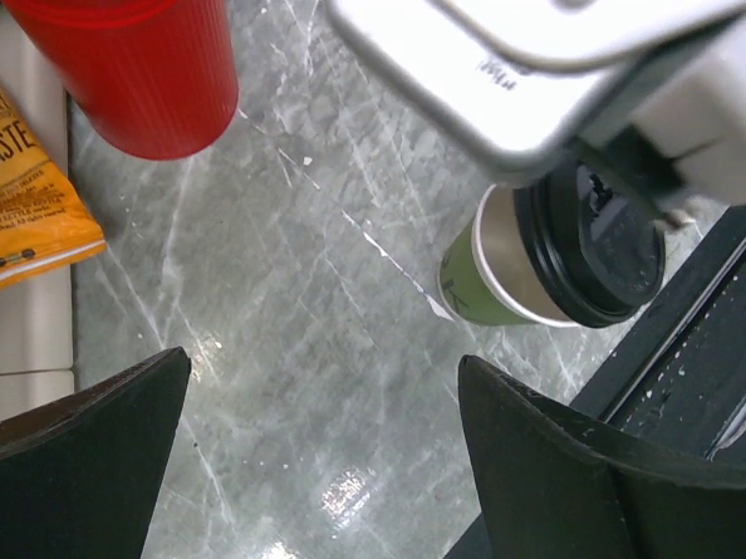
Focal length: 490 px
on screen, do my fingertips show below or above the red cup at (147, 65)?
The fingertips appear below the red cup at (147, 65) in the picture.
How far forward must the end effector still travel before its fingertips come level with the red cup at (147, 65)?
16.0 centimeters in the pointing direction.
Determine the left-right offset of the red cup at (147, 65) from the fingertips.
About 9.2 centimeters to the left.
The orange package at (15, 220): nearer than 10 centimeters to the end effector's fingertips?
No.
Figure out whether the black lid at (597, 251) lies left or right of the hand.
I'd say right.
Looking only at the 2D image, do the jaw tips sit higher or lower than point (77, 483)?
The jaw tips are higher in the 2D image.
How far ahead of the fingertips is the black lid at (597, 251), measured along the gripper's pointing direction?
Roughly 6.4 centimeters.
